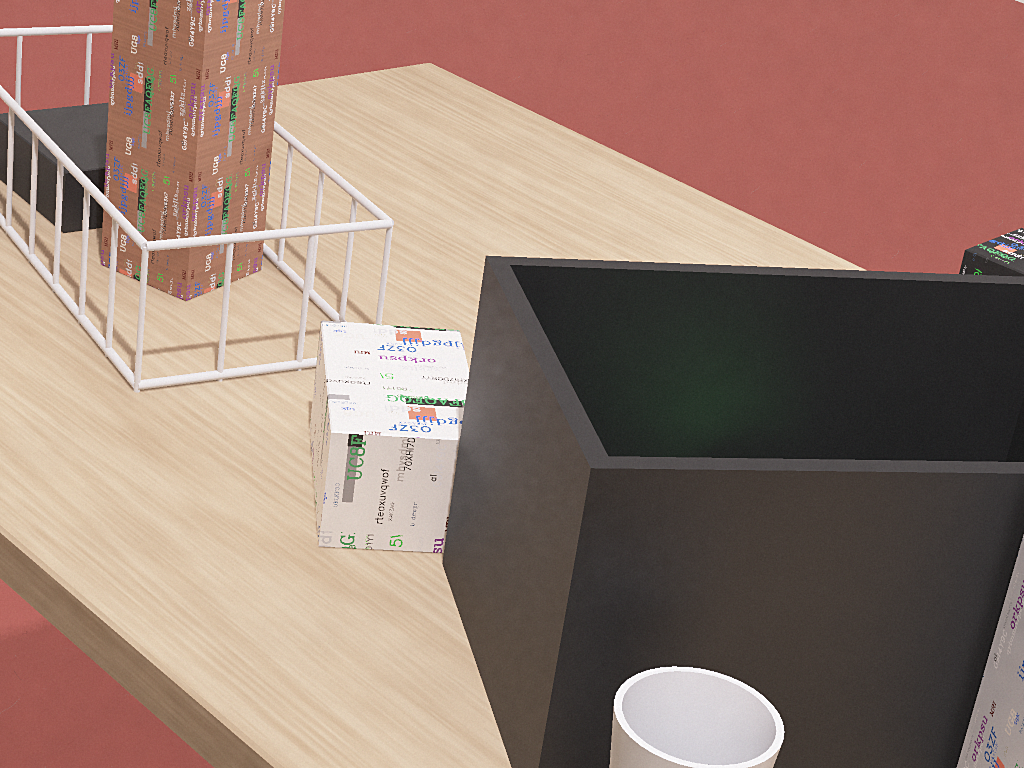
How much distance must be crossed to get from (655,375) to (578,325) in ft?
0.164

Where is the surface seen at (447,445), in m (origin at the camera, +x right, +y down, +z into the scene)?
(-0.032, 0.030, 1.007)

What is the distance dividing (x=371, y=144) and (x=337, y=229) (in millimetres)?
401

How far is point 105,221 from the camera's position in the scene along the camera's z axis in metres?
1.277

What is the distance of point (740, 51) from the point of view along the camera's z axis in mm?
5106

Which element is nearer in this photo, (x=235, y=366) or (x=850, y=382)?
(x=850, y=382)

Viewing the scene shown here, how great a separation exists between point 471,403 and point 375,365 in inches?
4.26

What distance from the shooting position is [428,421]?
1019mm

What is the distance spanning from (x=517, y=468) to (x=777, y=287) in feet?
0.587

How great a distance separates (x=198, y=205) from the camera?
1.237 meters

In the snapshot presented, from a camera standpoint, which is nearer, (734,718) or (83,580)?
(734,718)

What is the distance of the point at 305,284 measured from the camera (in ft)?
3.848

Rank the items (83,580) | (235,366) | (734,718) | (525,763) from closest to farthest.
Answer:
(734,718) → (525,763) → (83,580) → (235,366)

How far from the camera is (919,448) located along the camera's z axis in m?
1.046

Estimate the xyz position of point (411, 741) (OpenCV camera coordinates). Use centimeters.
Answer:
(-4.4, 15.7, 89.3)

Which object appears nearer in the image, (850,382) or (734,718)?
(734,718)

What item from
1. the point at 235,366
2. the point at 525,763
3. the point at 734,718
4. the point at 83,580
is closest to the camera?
the point at 734,718

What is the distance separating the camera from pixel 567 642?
816 millimetres

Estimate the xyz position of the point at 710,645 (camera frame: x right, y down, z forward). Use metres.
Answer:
(0.081, 0.107, 0.833)

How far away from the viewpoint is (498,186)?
4.960ft

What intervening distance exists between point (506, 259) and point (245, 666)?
223 mm

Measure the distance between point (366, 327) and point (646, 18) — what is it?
4272 millimetres

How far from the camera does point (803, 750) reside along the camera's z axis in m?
0.870
